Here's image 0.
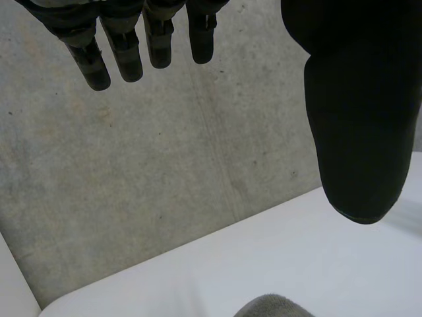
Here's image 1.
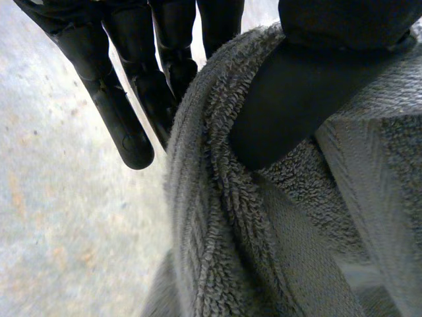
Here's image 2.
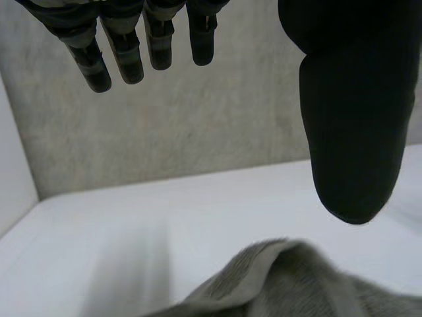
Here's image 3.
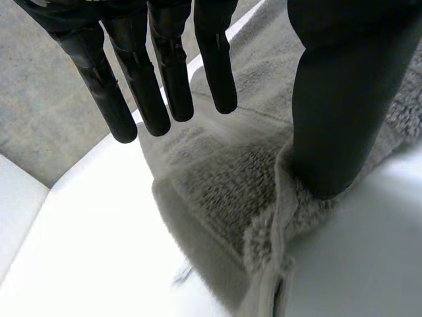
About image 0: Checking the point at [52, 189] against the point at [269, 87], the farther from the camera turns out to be the point at [269, 87].
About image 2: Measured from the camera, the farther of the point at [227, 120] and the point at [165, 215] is the point at [227, 120].
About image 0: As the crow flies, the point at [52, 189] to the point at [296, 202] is 26 inches.
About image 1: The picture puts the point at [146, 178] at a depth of 27 inches.
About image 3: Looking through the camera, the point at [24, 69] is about 22 inches away.
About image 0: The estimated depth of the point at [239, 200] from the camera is 30 inches.
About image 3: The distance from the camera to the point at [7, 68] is 21 inches.
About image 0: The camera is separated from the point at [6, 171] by 24 inches.
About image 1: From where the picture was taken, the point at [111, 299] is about 23 inches away.
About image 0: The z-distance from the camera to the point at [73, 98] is 24 inches.
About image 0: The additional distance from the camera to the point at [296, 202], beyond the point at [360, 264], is 12 inches.
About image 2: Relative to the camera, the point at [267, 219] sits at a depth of 17 inches.
